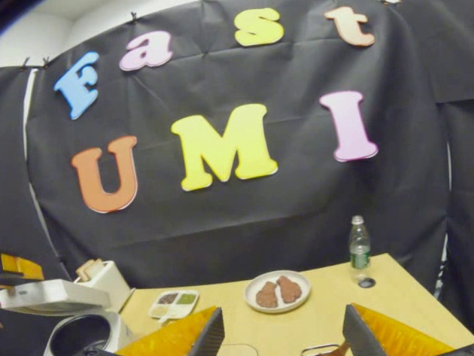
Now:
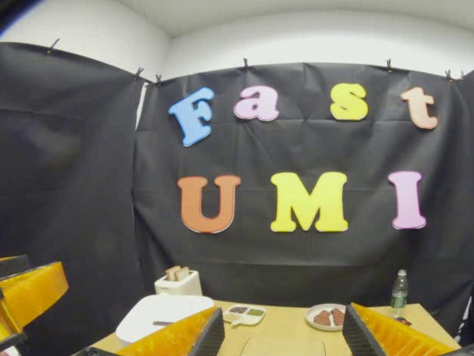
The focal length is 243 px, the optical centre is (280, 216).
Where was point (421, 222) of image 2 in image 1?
[371, 150]
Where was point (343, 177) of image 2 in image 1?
[261, 108]
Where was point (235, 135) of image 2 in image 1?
[125, 90]
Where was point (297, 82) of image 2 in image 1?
[193, 19]
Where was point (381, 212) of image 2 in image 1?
[317, 143]
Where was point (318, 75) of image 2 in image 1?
[219, 8]
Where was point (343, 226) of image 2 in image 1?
[271, 168]
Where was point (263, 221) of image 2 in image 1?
[172, 181]
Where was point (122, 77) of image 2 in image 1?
[8, 73]
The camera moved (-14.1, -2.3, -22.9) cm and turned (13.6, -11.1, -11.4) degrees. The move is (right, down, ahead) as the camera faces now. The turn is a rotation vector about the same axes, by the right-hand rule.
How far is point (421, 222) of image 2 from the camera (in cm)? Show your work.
In image 1: (371, 150)
Lens distortion: too large to triangulate
Estimated depth ≈ 106.0 cm
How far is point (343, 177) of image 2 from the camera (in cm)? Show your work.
In image 1: (261, 108)
Lens distortion: too large to triangulate
Estimated depth ≈ 114.3 cm
